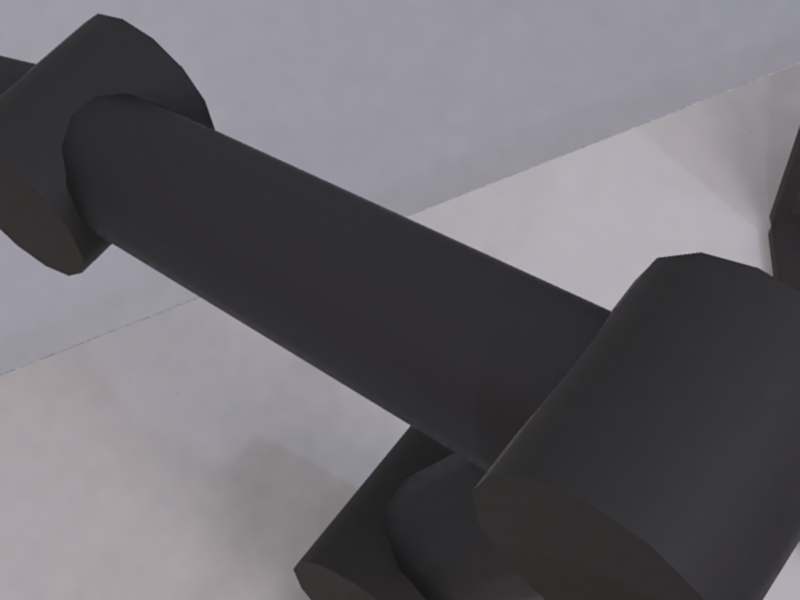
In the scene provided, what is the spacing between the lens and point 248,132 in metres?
1.767

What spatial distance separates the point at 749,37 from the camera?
1878mm

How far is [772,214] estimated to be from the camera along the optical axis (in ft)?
2.719

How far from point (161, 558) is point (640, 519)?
413mm

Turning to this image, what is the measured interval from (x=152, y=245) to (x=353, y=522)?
0.480ft

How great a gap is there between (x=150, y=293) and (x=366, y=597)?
1117 mm

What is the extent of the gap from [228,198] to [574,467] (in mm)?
214

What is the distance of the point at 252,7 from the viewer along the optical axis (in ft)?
6.153

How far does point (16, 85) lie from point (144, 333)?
199 millimetres

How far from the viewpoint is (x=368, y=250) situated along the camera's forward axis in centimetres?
48.3

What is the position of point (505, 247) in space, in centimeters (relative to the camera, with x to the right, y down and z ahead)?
(6.4, -3.2, 82.8)

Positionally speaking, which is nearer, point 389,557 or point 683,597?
point 683,597

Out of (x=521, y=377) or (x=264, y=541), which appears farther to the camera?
(x=264, y=541)

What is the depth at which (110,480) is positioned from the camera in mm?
743

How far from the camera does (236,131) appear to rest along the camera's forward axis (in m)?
1.767

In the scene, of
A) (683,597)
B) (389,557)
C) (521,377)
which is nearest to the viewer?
(683,597)

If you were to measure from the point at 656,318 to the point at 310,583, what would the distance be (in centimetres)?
26.5

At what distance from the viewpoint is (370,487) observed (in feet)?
1.980

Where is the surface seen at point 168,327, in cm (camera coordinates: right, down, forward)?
(-13.5, 1.6, 79.2)

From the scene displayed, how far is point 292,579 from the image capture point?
2.355ft

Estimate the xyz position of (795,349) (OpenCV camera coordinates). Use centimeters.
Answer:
(11.4, 1.4, 39.2)

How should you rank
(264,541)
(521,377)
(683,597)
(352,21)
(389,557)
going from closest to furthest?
(683,597) < (521,377) < (389,557) < (264,541) < (352,21)

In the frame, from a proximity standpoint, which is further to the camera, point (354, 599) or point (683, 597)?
point (354, 599)
